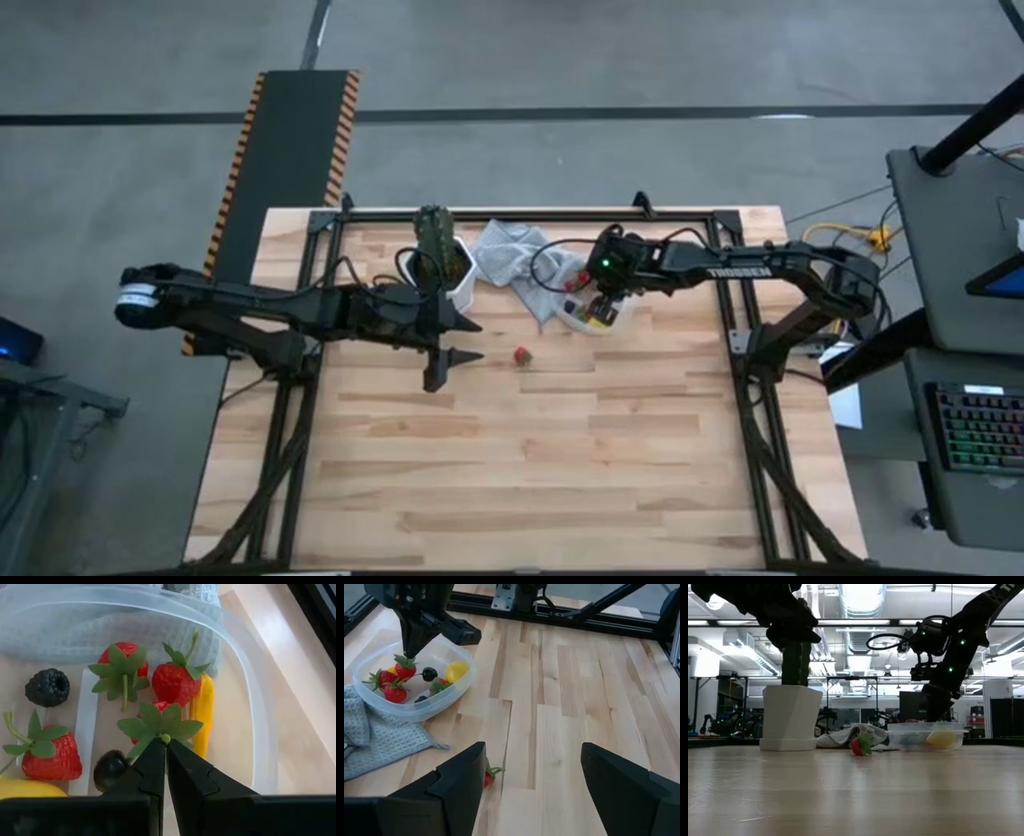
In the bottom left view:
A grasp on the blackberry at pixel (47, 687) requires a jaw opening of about 26 millimetres.
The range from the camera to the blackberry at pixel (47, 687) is 131 millimetres.
